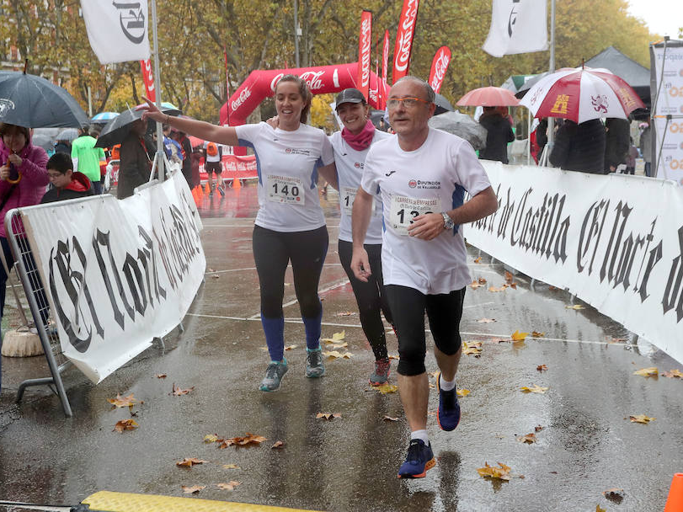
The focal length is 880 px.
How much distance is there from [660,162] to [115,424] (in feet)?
32.6

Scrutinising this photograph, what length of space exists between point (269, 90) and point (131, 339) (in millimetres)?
20331

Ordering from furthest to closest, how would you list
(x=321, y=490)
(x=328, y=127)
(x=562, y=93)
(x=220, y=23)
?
1. (x=328, y=127)
2. (x=220, y=23)
3. (x=562, y=93)
4. (x=321, y=490)

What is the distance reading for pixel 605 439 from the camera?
16.3 ft

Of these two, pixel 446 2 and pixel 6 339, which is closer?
pixel 6 339

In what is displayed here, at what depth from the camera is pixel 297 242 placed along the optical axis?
6194mm

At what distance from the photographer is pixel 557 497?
4.14m

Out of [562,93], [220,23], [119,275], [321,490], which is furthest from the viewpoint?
[220,23]

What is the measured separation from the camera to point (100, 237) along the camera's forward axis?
654 cm

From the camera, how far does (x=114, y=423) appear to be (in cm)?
547

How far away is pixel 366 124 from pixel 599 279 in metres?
3.36

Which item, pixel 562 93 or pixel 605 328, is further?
pixel 562 93

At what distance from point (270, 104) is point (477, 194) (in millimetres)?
42010

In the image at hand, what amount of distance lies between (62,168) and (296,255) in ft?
8.02

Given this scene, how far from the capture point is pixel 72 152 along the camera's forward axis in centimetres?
1718

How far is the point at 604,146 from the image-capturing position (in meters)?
10.6

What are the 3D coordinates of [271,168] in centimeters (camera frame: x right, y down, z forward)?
(-48, -61, 608)

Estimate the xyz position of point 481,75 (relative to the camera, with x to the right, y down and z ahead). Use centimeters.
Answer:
(804, -1039, 5050)

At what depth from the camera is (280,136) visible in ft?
20.0

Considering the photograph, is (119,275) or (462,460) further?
(119,275)

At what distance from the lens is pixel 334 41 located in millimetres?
43473

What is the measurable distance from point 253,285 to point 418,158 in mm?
5892

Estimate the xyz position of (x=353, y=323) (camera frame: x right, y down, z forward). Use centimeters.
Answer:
(11, 64, 827)
